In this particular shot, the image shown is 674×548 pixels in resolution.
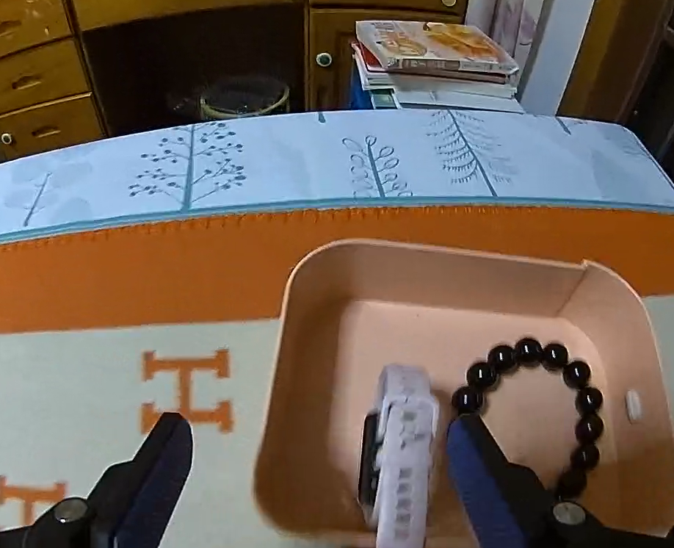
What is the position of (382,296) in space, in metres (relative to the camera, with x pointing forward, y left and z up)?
(0.234, -0.023, -0.012)

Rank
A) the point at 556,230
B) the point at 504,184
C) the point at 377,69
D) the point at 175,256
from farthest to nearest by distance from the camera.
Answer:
1. the point at 377,69
2. the point at 504,184
3. the point at 556,230
4. the point at 175,256

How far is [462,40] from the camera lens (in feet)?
2.32

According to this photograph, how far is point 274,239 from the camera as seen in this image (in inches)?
10.41

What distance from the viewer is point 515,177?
1.034 feet

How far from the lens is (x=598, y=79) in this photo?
67.8 cm

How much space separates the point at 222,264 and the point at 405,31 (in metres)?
0.65

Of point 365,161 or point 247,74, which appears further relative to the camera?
point 247,74

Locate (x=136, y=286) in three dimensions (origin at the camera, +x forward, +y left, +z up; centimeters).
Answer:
(24.1, 11.5, -0.6)

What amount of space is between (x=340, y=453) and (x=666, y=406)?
152 mm

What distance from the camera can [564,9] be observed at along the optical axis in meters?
0.73

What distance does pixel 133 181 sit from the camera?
0.980 ft

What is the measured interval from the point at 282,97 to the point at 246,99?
96 mm

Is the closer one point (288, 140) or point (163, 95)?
point (288, 140)

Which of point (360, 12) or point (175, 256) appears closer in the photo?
point (175, 256)

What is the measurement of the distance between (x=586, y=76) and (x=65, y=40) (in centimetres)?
107.2

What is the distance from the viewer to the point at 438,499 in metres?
0.18

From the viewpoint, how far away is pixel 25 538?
5.7 centimetres

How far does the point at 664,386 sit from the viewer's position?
161 mm

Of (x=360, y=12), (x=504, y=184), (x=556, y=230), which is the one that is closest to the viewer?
(x=556, y=230)

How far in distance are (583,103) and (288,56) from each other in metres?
0.78

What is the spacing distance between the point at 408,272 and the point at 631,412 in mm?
134

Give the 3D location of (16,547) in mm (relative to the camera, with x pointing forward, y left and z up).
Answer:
(57, 60, -50)
